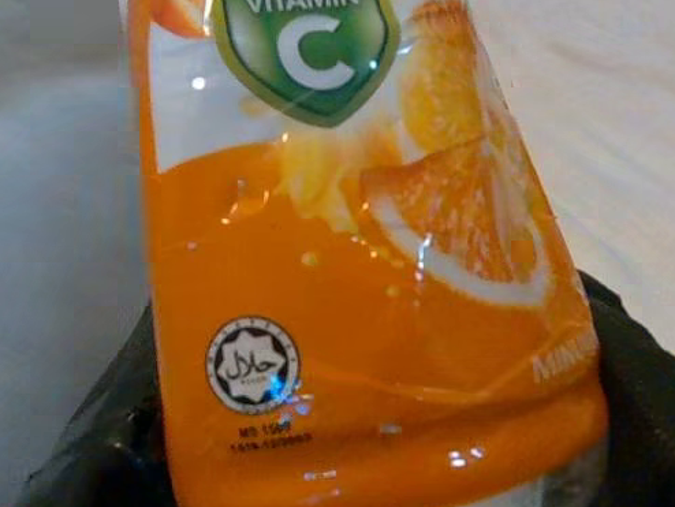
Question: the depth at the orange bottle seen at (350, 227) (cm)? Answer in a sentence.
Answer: The range from the camera to the orange bottle seen at (350, 227) is 5.9 cm.

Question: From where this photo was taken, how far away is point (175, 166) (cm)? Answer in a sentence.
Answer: In camera coordinates, point (175, 166) has a depth of 6.1 cm.

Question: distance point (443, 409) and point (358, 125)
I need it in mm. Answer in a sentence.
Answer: The actual distance between point (443, 409) and point (358, 125) is close to 32 mm.

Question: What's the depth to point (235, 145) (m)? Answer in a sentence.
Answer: The camera sees point (235, 145) at a depth of 0.060 m.

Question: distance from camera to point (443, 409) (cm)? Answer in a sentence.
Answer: From where the picture was taken, point (443, 409) is about 5.8 cm away.

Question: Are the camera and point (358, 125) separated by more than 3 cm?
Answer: Yes.

